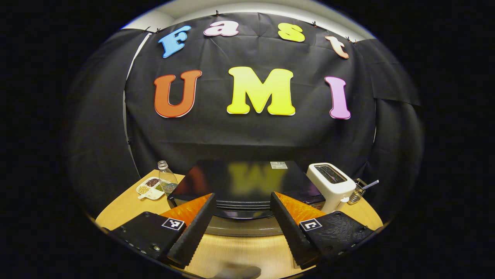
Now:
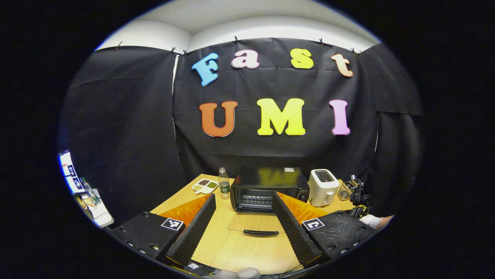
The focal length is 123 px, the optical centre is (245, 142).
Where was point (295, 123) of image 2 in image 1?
[281, 98]
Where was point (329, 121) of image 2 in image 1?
[325, 100]
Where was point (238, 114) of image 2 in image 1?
[201, 86]
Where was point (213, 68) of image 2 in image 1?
[181, 38]
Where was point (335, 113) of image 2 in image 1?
[332, 91]
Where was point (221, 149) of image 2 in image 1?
[176, 135]
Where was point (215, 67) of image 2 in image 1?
[184, 37]
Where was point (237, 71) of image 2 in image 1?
[209, 39]
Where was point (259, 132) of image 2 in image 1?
[229, 110]
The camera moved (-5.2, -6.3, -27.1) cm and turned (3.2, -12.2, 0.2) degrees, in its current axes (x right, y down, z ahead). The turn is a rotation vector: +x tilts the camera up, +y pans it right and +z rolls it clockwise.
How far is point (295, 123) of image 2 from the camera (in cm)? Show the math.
In image 1: (281, 98)
Lens distortion: too large to triangulate
Depth by eye ≈ 80.1 cm
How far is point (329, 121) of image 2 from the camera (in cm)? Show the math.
In image 1: (325, 100)
Lens distortion: too large to triangulate
Depth by eye ≈ 71.7 cm
